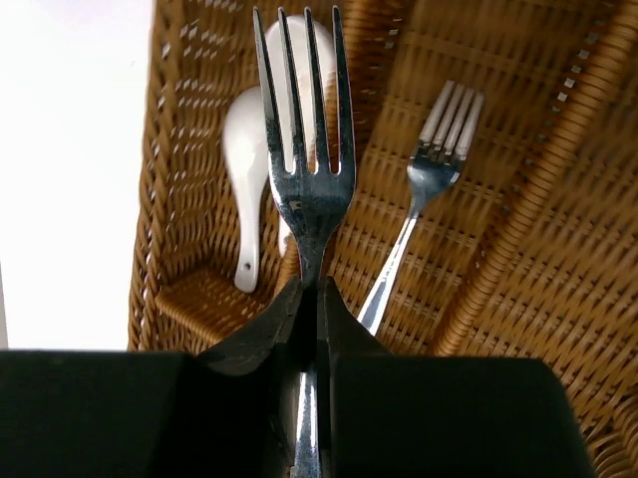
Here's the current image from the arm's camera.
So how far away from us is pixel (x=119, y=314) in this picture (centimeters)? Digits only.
38

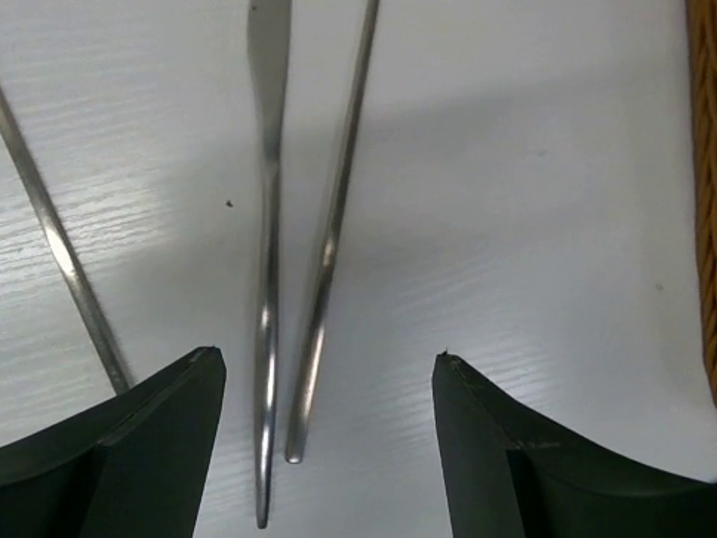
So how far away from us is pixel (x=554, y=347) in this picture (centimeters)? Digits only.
25

